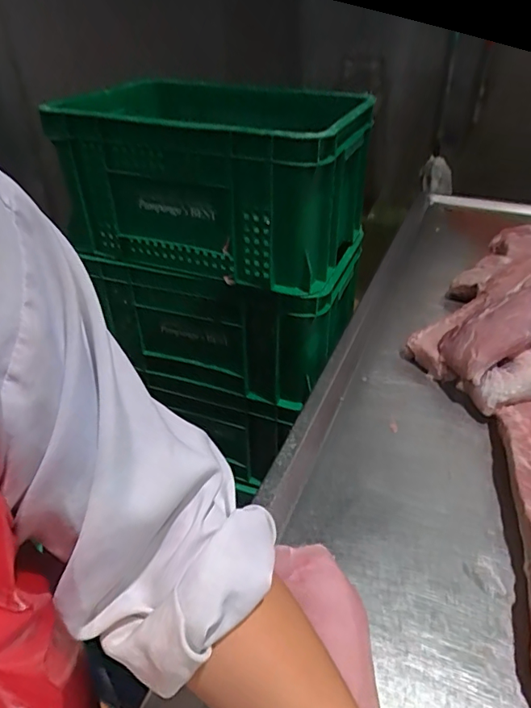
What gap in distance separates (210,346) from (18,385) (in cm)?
75.5

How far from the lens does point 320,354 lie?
942mm

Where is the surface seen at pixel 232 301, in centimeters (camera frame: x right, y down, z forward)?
(-6.1, -9.4, 90.2)

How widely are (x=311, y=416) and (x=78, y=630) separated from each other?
21.15 inches

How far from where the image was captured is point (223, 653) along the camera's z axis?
31.0 centimetres

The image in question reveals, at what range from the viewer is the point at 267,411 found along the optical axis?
100.6 cm

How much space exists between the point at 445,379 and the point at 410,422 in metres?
0.136

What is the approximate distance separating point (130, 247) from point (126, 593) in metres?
0.711

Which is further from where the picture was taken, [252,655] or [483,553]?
[483,553]

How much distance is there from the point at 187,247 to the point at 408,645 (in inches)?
26.62

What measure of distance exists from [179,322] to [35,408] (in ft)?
2.474

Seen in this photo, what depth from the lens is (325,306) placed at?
87.4 centimetres

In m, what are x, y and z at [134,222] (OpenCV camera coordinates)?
(-0.233, -0.233, 0.882)

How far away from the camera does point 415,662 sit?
0.523m

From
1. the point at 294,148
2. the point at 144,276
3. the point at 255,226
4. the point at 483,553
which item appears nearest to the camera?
the point at 483,553

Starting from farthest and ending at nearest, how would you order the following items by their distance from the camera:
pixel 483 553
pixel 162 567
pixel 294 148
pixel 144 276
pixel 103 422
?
pixel 144 276
pixel 294 148
pixel 483 553
pixel 162 567
pixel 103 422

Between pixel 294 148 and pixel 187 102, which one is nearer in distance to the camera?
pixel 294 148

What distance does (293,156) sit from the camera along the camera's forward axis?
0.712 metres

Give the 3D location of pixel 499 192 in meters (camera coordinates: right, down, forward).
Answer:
(0.971, -0.673, 2.066)

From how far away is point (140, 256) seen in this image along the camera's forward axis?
3.047 feet

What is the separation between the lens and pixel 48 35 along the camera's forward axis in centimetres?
103.2

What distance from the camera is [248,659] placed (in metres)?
0.309
